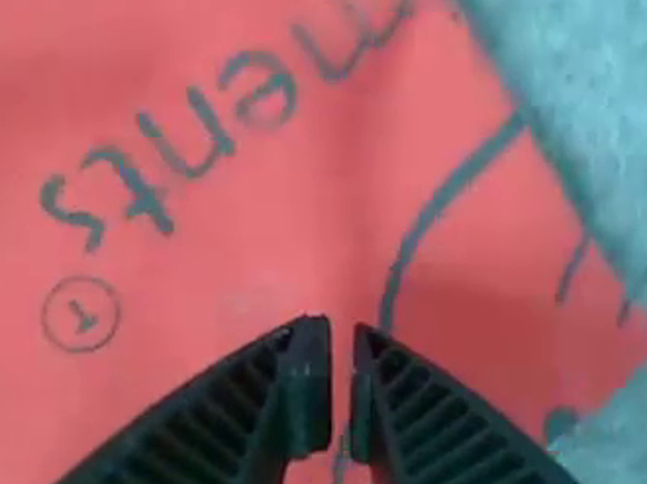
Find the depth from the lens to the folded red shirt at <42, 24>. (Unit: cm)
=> 14.0 cm
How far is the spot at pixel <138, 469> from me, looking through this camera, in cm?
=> 10.0 cm
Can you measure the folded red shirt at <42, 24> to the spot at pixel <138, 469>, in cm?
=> 7.4 cm
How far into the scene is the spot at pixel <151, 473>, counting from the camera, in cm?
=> 9.9 cm
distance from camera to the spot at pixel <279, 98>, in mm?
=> 145 mm
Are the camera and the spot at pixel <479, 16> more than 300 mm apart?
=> no
